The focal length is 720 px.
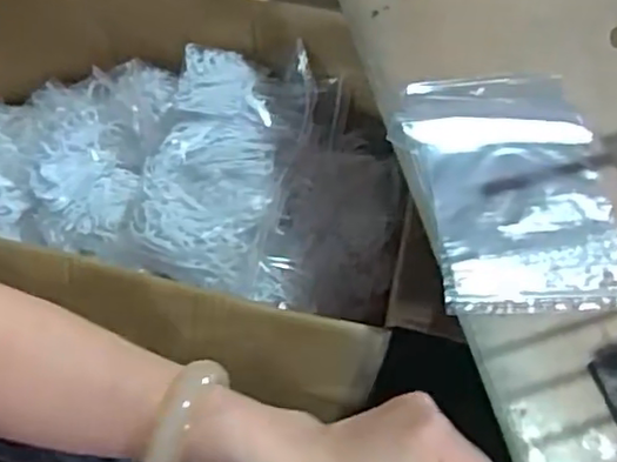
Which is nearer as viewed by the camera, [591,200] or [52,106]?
[591,200]

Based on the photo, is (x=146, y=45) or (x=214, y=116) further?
(x=146, y=45)

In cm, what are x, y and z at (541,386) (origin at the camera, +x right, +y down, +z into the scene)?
(14.2, 9.5, 44.1)

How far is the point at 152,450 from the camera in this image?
380mm

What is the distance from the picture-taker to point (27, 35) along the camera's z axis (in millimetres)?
863

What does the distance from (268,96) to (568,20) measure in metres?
0.30

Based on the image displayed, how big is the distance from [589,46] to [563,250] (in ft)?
0.59

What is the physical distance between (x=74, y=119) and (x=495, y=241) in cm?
54.2

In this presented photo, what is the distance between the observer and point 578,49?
1.848 ft

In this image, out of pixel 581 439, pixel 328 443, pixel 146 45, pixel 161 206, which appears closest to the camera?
pixel 328 443

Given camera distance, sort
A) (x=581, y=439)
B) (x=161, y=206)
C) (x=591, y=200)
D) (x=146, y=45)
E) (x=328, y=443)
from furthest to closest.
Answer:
(x=146, y=45) > (x=161, y=206) > (x=591, y=200) > (x=581, y=439) > (x=328, y=443)

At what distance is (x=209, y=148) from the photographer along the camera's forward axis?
737 mm

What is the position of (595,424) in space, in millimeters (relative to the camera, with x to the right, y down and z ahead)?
(172, 116, 432)

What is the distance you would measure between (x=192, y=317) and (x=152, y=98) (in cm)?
35.4

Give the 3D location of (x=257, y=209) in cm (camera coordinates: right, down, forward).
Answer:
(-5.0, -2.0, 71.5)

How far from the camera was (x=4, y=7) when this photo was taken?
2.730ft

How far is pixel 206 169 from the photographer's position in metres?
0.73

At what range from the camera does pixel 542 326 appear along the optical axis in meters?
0.46

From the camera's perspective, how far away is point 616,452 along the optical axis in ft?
1.40

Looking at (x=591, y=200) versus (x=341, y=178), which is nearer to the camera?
(x=591, y=200)

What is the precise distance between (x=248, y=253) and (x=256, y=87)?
0.18 m

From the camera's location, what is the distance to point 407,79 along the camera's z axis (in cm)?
55.1

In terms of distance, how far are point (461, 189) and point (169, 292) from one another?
0.24 metres
